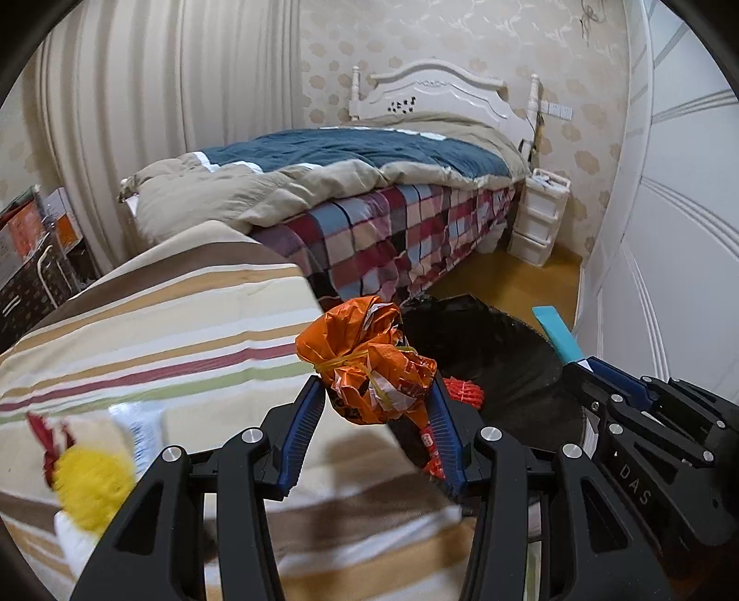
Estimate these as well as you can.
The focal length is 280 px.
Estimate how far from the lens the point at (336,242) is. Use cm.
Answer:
About 51.4 cm.
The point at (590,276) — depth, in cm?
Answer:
About 131.2 cm.
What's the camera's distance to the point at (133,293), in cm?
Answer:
About 24.6 cm.
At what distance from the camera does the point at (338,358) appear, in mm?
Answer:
About 108 mm.
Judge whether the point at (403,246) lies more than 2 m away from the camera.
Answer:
No.
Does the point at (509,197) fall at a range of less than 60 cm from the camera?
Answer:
No.
